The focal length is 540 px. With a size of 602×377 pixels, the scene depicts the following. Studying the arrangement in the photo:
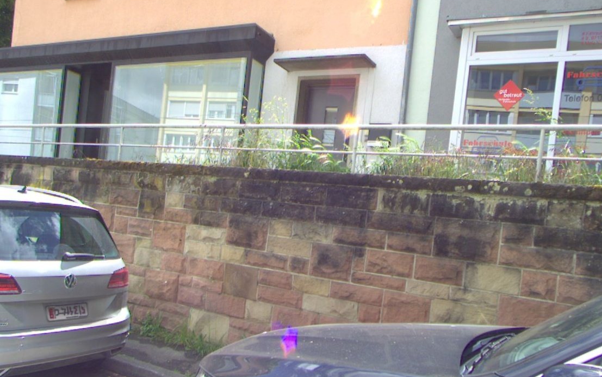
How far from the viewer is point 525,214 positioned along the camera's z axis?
399 cm

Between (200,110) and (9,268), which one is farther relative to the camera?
(200,110)

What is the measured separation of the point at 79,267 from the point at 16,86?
1125 cm

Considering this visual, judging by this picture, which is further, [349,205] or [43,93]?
[43,93]

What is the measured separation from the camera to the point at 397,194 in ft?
14.8

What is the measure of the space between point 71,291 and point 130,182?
2353 millimetres

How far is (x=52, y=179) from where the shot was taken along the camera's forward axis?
22.9ft

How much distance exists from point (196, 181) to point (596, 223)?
3724 millimetres

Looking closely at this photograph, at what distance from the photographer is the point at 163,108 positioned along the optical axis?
1087 cm

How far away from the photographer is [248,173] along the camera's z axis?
534 cm

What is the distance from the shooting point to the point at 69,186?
673 centimetres

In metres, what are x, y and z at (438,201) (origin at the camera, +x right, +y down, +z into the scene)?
(1.10, 0.11, 4.32)

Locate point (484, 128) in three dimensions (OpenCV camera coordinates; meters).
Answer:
(1.47, -0.45, 4.37)

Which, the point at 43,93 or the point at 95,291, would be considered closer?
the point at 95,291

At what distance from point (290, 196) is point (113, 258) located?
5.48 ft

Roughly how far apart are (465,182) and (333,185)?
1.17 m

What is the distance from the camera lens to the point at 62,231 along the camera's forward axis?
417cm

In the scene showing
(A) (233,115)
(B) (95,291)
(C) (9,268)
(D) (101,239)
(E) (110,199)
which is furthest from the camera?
(A) (233,115)

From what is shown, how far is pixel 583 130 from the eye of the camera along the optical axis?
4.01 metres

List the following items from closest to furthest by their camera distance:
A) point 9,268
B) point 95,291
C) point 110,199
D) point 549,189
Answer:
point 9,268 → point 549,189 → point 95,291 → point 110,199

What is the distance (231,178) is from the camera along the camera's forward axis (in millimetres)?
5445

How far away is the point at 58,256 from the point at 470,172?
3.38 metres

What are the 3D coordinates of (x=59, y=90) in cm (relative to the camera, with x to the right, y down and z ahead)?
(-540, -207, 1223)
